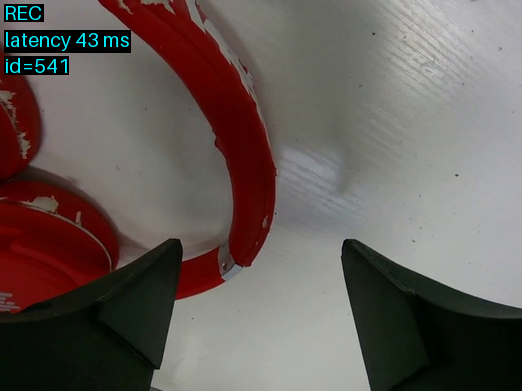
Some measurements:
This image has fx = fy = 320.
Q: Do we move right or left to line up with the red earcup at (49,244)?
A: Hmm, left.
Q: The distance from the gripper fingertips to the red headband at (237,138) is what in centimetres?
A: Around 5.3 centimetres, I'd say.
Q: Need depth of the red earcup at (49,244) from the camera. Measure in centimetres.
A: Roughly 15.4 centimetres from the viewpoint.
